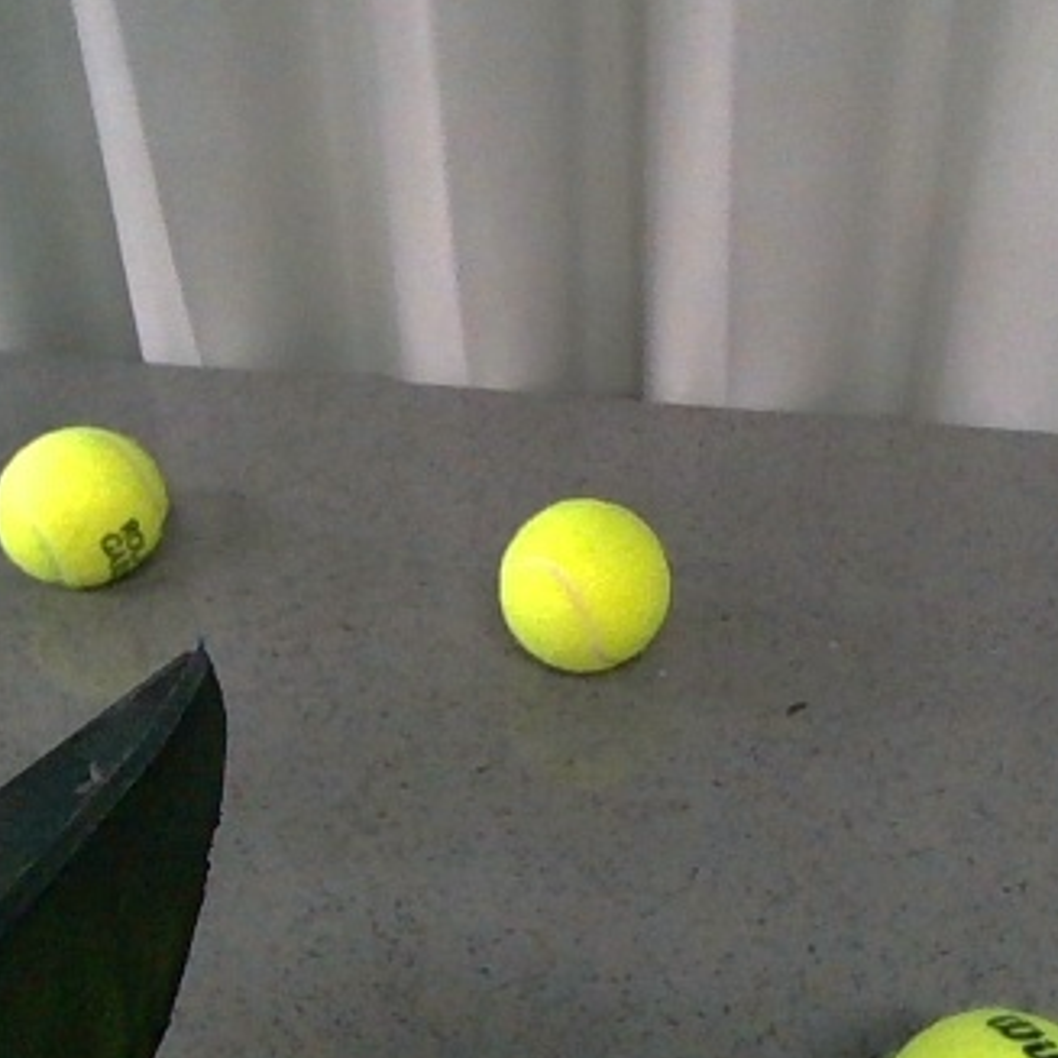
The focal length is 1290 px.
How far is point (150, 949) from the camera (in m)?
0.087
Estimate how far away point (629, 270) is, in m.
0.715
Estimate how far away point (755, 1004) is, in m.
0.394
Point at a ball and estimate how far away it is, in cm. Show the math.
Position in the image: (587, 571)
Opposite edges: (584, 499), (584, 671)
Apparent size = 671 - 499 = 172 px
Physical size ~ 6.8 cm
Distance = focal length * physical size / apparent size = 1290 * 6.8 / 172 = 51.0 cm
